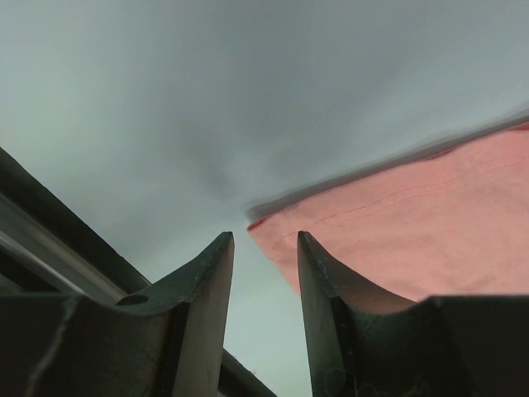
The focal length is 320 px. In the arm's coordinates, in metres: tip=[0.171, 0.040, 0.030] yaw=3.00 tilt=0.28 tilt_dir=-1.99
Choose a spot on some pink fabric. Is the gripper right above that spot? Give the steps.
Pink fabric: pixel (438, 225)
Going straight down, the gripper lands at: (258, 203)
Offset right in the image ≈ 0.105 m
Offset up in the image ≈ -0.020 m
Image right, in the arm's axes = (cos(yaw), sin(yaw)) = (cos(3.00), sin(3.00)) = (-0.990, 0.141)
Image up, in the arm's axes = (-sin(yaw), cos(yaw)) = (-0.141, -0.990)
Move = offset right · image right + offset up · image up = 0.105 · (-0.990, 0.141) + (-0.020) · (-0.141, -0.990) = (-0.101, 0.035) m
Target = tip + move = (0.171, 0.040) + (-0.101, 0.035) = (0.070, 0.075) m
Length of the move = √((-0.101)² + 0.035²) = 0.107 m
Lined up (within 0.02 m)? 0.107 ≥ 0.02, so no
